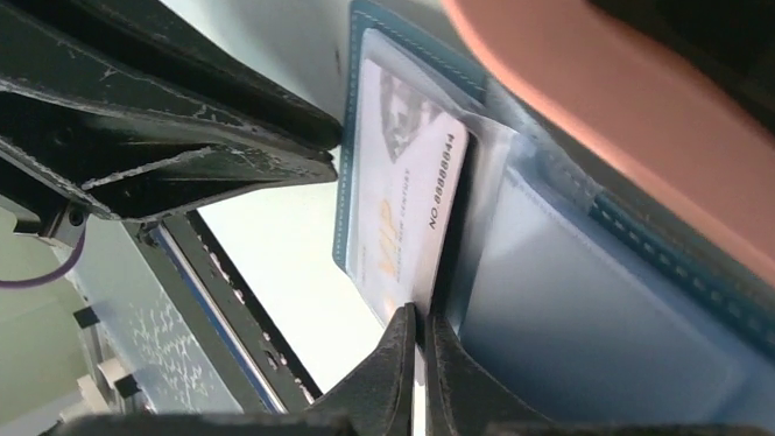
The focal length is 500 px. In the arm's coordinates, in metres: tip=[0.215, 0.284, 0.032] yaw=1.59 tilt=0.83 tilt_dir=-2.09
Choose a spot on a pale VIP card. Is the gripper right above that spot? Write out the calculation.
Pale VIP card: at (413, 138)
Going straight down, the gripper lands at: (446, 302)
Gap right in the picture ≈ -0.009 m
Gap up in the picture ≈ 0.050 m
Picture right, in the arm's axes = (cos(yaw), sin(yaw)) = (cos(1.59), sin(1.59)) = (-0.019, 1.000)
Picture up, in the arm's axes = (-sin(yaw), cos(yaw)) = (-1.000, -0.019)
Move = gap right × picture right + gap up × picture up = -0.009 × (-0.019, 1.000) + 0.050 × (-1.000, -0.019) = (-0.050, -0.010) m
Goal = tip + move = (0.215, 0.284) + (-0.050, -0.010) = (0.165, 0.274) m
Length of the move = √((-0.050)² + (-0.010)²) = 0.051 m
Lined up (within 0.02 m)? 0.051 ≥ 0.02, so no
